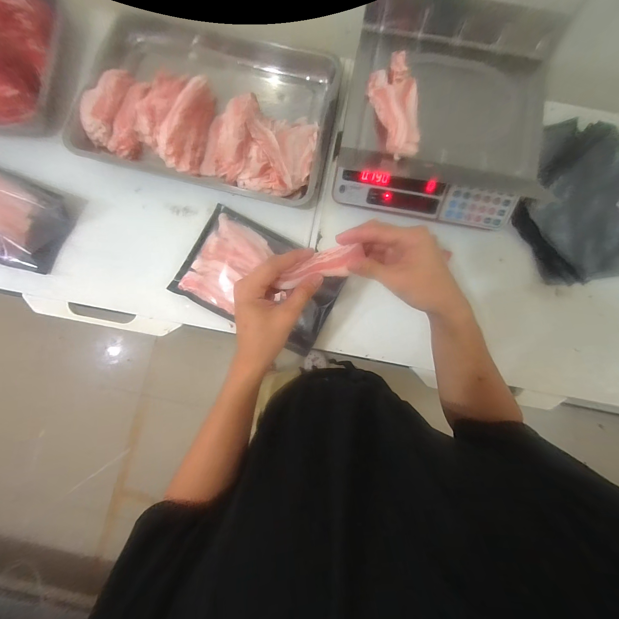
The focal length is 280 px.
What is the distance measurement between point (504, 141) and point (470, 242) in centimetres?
17.3

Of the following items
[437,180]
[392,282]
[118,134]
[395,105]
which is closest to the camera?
[392,282]

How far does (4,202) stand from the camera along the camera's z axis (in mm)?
531

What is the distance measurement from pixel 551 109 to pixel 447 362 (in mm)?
643

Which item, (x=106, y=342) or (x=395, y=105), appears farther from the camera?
(x=106, y=342)

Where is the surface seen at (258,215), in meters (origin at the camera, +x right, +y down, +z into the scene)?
(-0.105, -0.196, 0.573)

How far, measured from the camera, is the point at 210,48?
59.3 centimetres

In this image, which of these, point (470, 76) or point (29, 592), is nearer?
point (470, 76)

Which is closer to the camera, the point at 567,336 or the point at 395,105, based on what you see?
the point at 395,105

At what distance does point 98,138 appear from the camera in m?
0.545

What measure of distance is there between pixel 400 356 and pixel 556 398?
1.095 feet

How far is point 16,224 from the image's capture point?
54.1 cm

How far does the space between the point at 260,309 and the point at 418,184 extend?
400 mm

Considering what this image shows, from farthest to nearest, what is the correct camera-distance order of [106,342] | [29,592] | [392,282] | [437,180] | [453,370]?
1. [106,342]
2. [29,592]
3. [437,180]
4. [453,370]
5. [392,282]

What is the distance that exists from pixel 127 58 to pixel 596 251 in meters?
1.058

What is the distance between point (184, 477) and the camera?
336 mm

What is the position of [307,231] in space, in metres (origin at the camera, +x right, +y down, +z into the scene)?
(-0.004, -0.163, 0.572)

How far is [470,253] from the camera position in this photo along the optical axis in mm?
556

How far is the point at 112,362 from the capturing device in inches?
69.32

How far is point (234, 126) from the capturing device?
50.1cm

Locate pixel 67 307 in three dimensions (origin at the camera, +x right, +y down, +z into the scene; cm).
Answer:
(-47.7, -0.3, 54.3)

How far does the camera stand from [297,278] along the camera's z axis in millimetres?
328

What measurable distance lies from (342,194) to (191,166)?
1.014 feet
